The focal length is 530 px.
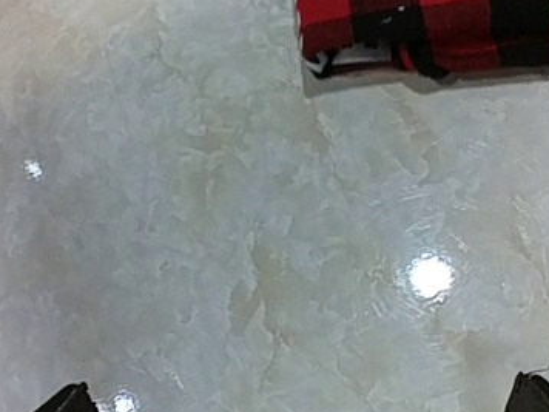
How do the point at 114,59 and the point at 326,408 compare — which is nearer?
the point at 326,408

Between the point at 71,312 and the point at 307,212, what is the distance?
5.82 inches

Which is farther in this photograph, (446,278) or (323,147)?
(323,147)

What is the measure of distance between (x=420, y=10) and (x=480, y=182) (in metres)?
0.096

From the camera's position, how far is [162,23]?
341 millimetres

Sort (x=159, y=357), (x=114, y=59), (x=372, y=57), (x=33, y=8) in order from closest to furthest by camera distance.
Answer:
(x=159, y=357) < (x=372, y=57) < (x=114, y=59) < (x=33, y=8)

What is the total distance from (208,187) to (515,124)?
176 mm

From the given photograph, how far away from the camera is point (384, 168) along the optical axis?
0.277 metres

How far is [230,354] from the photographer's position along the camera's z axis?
0.263m

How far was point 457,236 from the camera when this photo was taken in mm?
258

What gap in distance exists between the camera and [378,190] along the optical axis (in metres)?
0.275

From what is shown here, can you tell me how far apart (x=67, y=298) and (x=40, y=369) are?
4.6 cm

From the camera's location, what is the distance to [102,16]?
35.7 cm

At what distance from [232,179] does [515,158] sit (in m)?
0.157

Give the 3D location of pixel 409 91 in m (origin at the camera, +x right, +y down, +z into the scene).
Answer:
(0.077, -0.064, 0.289)

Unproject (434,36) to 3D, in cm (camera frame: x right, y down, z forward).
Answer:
(8.4, -8.8, 25.8)

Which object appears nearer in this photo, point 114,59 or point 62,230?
point 62,230

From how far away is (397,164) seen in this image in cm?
27.7

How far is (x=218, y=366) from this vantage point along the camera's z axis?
26.2 cm

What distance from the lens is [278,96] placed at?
0.305m

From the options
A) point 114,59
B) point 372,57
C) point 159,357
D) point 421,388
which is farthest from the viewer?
point 114,59

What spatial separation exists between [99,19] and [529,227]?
31.9 cm

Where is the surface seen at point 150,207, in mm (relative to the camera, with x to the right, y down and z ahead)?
(-71, 2, 298)
